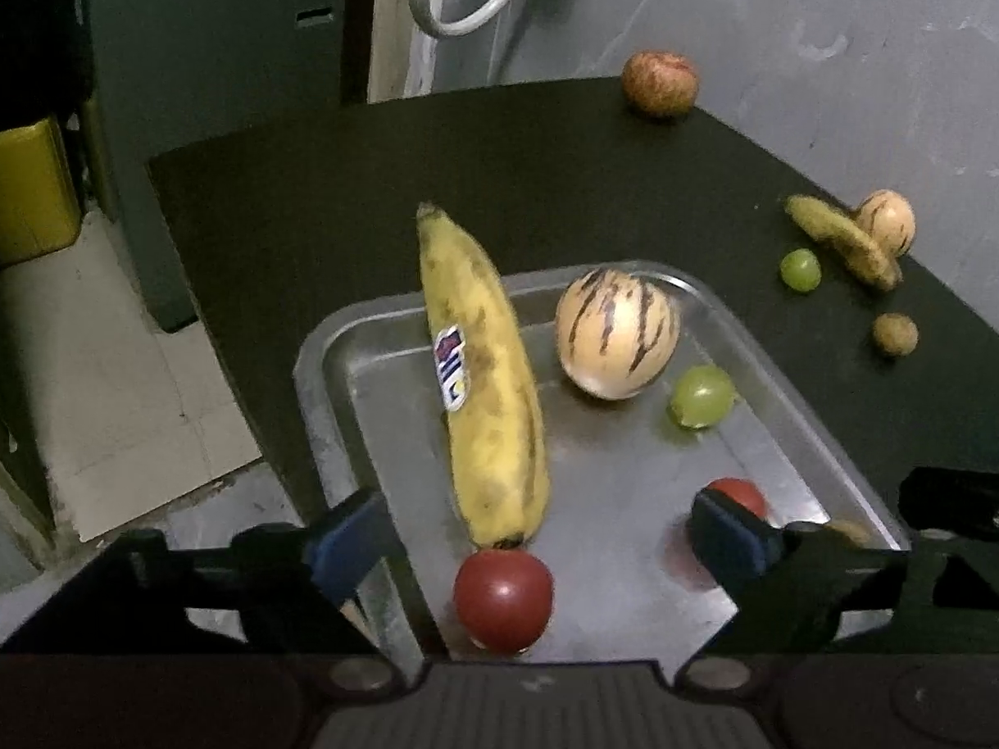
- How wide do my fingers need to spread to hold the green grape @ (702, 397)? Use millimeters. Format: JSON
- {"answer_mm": 32}
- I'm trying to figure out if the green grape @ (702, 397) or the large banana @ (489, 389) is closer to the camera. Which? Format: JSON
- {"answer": "large banana"}
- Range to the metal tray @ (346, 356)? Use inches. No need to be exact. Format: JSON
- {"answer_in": 10}
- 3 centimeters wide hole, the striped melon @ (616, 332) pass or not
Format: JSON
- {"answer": false}
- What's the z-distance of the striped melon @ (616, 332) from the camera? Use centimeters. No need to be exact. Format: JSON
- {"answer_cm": 23}
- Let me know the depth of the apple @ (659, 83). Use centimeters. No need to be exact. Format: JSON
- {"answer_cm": 46}
